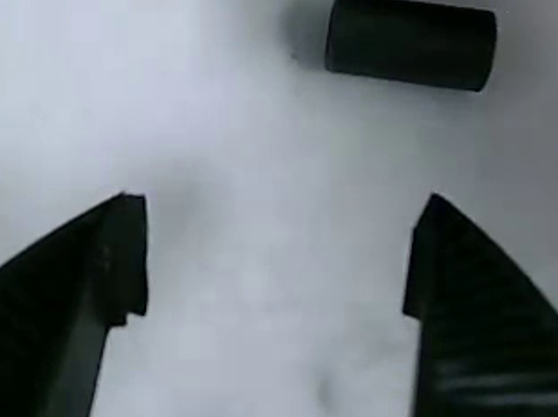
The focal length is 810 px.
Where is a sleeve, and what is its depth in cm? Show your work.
Pixel: (410, 40)
Endpoints: (328, 31), (493, 53)
Size in pixels = √((493 - 328)² + (53 - 31)²) = 166 px
Actual size ≈ 3.5 cm
Depth = focal length · actual size / size in pixels = 810 · 3.5 / 166 = 17.1 cm
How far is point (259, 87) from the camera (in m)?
0.189
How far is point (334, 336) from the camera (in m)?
0.168
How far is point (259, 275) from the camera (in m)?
0.174
